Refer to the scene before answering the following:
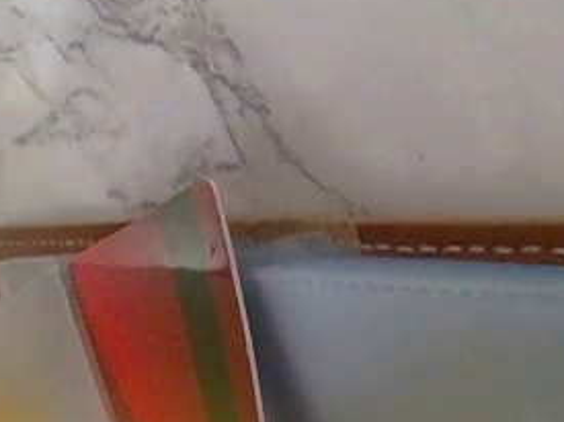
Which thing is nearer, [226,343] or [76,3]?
[226,343]

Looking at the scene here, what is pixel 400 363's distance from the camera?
91mm

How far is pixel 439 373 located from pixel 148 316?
4.6 cm

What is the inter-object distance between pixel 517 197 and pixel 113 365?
2.75 inches

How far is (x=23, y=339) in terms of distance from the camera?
13.7cm

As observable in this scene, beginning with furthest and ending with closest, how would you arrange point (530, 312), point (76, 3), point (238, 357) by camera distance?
point (76, 3)
point (238, 357)
point (530, 312)

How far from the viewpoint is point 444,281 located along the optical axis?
85mm

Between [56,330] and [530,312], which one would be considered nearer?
[530,312]

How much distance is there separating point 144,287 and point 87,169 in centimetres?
3.0

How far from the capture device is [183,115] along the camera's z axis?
116 millimetres

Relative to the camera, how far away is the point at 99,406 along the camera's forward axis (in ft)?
0.427

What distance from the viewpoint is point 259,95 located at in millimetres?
105

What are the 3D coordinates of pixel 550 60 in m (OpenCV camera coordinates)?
(0.026, -0.014, 0.078)

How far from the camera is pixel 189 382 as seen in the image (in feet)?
0.363

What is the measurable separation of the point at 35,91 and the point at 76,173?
0.017 metres

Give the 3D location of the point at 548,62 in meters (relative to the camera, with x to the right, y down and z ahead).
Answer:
(0.026, -0.014, 0.079)

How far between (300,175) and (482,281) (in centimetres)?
3.0

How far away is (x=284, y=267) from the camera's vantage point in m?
0.100

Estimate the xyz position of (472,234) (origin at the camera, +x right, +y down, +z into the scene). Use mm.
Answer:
(21, 3, 88)

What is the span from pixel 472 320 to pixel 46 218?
9.1 cm

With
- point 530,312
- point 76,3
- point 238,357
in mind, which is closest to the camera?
point 530,312

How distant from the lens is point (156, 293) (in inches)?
4.44
